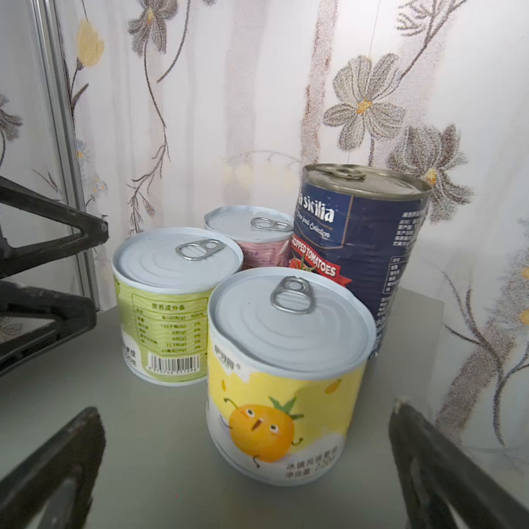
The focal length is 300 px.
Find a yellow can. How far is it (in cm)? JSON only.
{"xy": [284, 375], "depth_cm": 10.6}
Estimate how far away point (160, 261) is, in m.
0.173
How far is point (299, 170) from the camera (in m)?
0.427
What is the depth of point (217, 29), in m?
0.426
